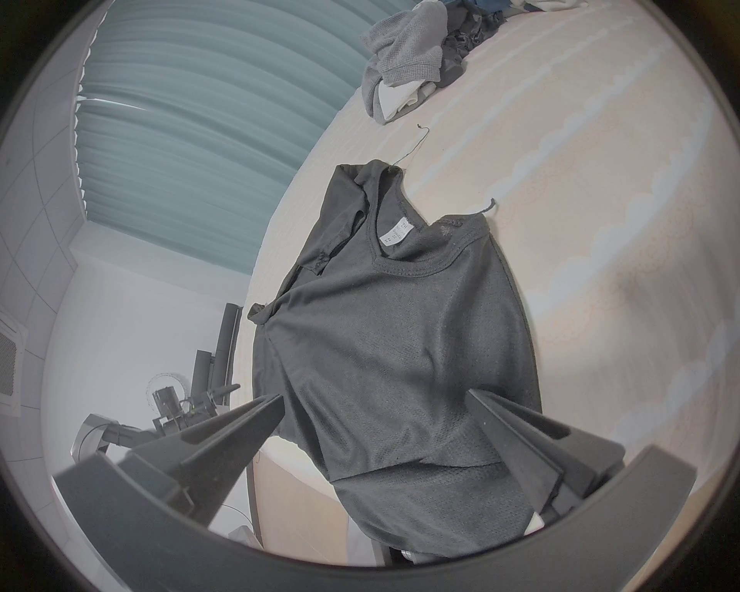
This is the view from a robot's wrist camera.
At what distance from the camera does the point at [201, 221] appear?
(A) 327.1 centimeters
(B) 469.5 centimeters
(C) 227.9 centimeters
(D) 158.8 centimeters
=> D
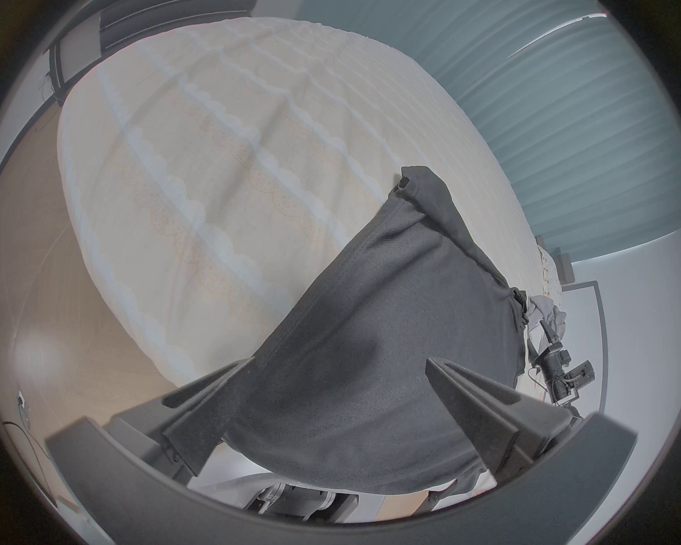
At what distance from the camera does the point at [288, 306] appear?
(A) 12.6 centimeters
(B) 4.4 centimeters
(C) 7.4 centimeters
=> A
